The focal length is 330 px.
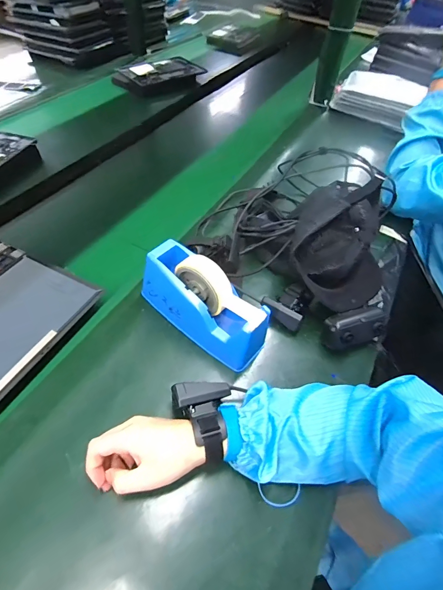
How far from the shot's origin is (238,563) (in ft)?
1.168

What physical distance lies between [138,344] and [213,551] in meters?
0.269

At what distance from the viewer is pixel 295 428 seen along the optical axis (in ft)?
1.198

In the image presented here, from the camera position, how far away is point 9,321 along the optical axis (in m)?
0.463

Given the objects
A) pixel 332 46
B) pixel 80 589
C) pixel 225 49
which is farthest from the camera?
pixel 225 49

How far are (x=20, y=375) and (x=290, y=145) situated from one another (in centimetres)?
82.7

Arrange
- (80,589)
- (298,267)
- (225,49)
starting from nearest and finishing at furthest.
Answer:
(80,589)
(298,267)
(225,49)

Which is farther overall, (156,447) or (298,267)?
(298,267)

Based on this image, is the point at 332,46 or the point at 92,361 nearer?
the point at 92,361

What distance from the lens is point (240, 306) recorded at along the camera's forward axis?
44.1 centimetres

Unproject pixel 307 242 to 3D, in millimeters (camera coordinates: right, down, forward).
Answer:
(144, -89, 553)

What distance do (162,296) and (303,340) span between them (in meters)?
0.228

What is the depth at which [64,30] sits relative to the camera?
1.043 m

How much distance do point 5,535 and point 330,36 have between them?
1248 millimetres

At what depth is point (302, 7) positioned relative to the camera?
164.4 cm

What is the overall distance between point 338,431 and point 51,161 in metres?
0.873

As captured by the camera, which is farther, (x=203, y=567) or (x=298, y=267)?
(x=298, y=267)

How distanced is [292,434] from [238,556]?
0.143 m

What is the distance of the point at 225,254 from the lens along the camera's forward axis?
56.5 cm

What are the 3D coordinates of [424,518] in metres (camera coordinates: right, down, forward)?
(0.166, 0.183, 0.270)

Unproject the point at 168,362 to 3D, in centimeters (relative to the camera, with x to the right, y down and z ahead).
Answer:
(-7.9, 10.0, 49.1)

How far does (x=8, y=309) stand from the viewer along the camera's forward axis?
47.4 centimetres

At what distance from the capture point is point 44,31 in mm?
1087
